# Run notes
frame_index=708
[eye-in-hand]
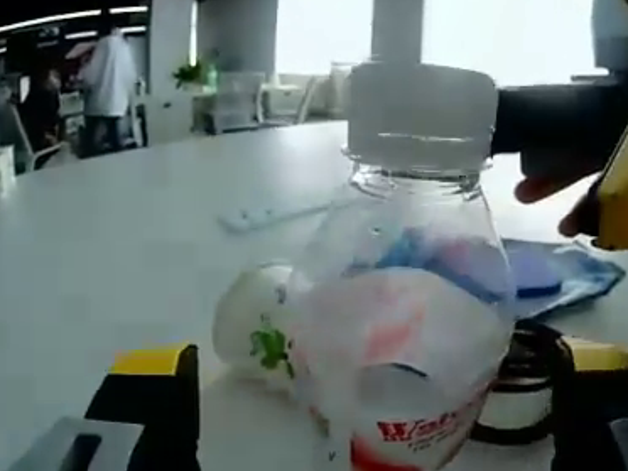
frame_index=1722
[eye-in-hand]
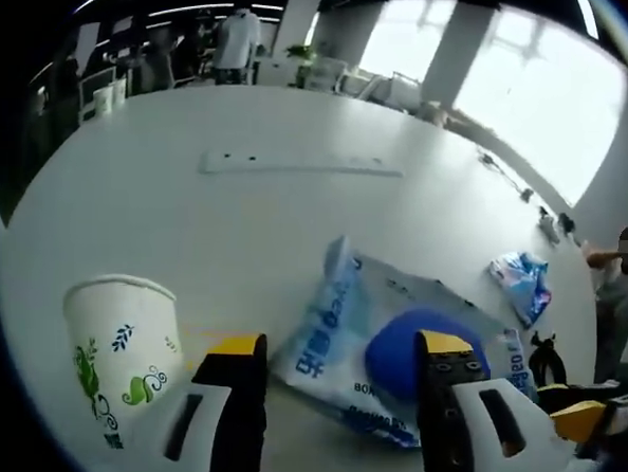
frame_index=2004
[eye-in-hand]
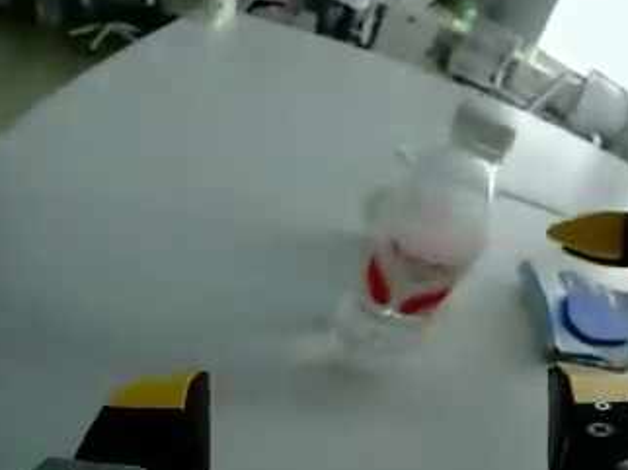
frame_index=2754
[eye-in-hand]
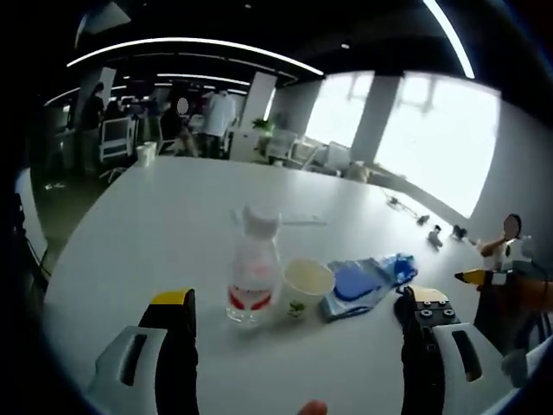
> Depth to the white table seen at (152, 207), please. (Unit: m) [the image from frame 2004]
0.321
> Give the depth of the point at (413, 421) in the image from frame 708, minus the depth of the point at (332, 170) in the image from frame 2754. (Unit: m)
-2.036
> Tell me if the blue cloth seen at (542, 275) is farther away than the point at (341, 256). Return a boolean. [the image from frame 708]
true
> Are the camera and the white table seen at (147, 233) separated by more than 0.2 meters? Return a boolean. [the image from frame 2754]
true
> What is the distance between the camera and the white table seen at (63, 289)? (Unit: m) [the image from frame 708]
0.285
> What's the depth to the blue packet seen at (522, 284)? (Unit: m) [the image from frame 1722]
0.172
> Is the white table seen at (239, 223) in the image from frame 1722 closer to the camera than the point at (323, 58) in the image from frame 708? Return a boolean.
true
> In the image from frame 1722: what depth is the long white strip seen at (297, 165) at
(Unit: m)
0.273
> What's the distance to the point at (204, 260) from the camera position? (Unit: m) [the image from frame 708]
0.348
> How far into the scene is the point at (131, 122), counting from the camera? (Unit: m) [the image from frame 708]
2.511
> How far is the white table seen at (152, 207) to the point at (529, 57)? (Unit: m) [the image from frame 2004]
3.431
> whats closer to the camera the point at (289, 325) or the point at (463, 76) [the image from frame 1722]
point at (289, 325)
